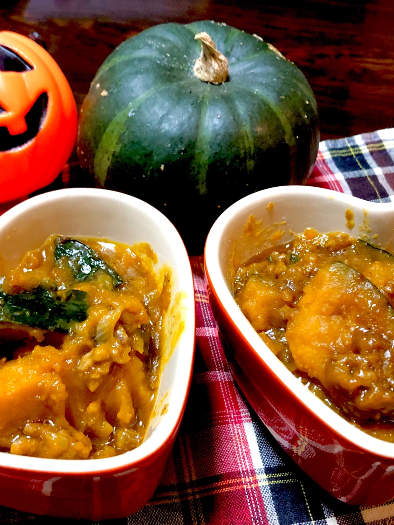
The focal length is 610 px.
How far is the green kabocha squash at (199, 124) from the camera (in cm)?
37.3
